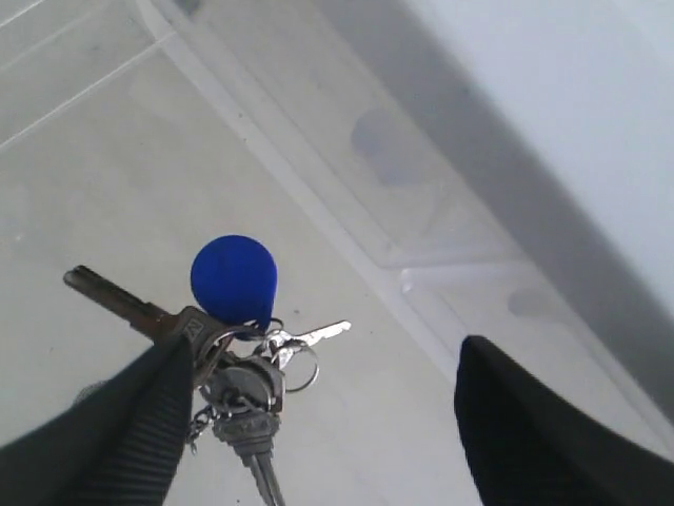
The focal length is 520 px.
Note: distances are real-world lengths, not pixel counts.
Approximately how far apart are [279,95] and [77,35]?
0.348ft

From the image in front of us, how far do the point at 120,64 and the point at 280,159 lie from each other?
9.5cm

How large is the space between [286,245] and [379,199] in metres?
0.056

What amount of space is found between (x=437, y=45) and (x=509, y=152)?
7.3 centimetres

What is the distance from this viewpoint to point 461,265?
0.287 meters

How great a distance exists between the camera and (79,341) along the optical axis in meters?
0.253

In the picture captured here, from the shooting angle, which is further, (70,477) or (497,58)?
(497,58)

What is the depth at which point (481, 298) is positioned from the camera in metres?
0.287

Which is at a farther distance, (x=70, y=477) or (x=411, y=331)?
(x=411, y=331)

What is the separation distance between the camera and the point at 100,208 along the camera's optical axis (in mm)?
261

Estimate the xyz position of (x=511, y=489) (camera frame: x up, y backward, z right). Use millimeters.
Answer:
(-40, -81, 27)

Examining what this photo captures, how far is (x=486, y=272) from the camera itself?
0.289 m

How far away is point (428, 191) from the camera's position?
11.37 inches

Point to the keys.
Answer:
[244, 381]

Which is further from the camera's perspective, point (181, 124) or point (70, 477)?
point (181, 124)

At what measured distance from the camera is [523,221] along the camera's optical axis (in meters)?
0.295

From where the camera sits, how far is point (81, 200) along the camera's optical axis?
26.0cm

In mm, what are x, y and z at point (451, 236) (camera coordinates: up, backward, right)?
(-3, -288, 64)
